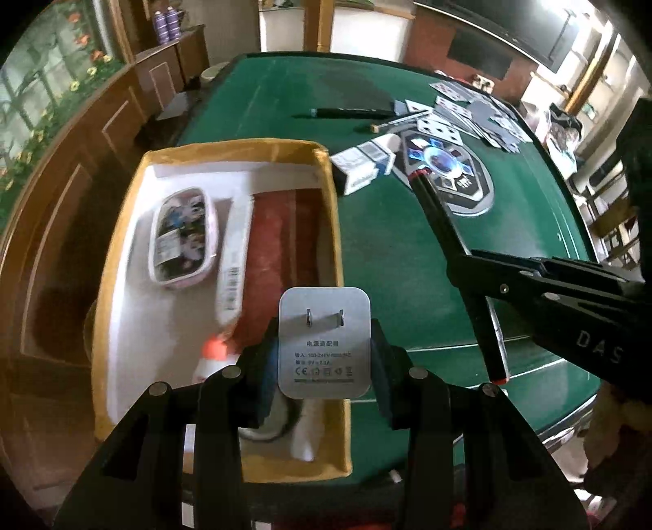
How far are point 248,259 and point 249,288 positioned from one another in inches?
1.02

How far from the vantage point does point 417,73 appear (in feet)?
1.593

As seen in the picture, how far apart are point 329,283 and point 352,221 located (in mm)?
92

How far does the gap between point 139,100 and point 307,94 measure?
107.8 centimetres

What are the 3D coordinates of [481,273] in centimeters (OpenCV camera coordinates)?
(8.2, 0.4, 11.2)

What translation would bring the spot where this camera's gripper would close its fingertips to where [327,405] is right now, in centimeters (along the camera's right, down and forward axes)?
(0.4, 7.4, 4.6)

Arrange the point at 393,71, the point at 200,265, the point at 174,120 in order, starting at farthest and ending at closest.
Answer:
the point at 174,120, the point at 393,71, the point at 200,265

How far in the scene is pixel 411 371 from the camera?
0.258ft

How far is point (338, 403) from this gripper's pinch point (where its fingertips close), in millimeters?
78

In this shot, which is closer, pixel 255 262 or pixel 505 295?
pixel 505 295

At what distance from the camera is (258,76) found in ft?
1.340

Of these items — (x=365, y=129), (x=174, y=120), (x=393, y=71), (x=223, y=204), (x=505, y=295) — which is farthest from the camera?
(x=174, y=120)

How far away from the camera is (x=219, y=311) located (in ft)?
0.618

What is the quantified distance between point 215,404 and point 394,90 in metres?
0.573

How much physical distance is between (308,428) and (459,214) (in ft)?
0.976

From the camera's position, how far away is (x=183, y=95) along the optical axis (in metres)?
0.850

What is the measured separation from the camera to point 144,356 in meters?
0.185

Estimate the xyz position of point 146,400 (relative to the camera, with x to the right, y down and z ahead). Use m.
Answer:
(-0.057, 0.043, 0.058)

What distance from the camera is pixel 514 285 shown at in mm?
91

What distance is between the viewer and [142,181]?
0.765ft

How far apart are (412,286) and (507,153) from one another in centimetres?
40.7

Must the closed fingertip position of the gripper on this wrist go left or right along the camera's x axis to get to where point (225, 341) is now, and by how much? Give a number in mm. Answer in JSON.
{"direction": "left", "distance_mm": 80}

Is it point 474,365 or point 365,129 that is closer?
point 474,365

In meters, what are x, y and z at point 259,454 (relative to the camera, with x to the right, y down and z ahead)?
(-0.052, 0.152, 0.157)

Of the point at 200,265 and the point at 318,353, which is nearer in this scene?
the point at 318,353

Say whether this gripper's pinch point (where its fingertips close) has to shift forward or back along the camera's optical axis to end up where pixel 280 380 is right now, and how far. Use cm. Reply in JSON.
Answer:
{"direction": "back", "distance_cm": 3.1}

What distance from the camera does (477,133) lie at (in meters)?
0.382
